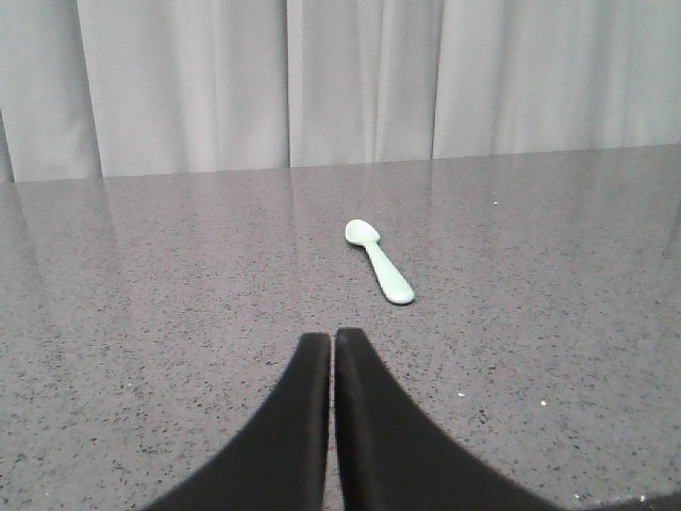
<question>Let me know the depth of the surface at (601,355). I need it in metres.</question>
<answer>About 0.334 metres</answer>
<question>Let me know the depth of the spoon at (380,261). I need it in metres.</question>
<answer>About 0.447 metres</answer>
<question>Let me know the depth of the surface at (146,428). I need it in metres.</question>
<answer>About 0.280 metres</answer>
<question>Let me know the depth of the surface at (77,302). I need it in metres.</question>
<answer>About 0.410 metres</answer>
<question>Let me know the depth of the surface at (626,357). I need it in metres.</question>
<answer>About 0.330 metres</answer>
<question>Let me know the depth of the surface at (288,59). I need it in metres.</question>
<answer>About 0.745 metres</answer>
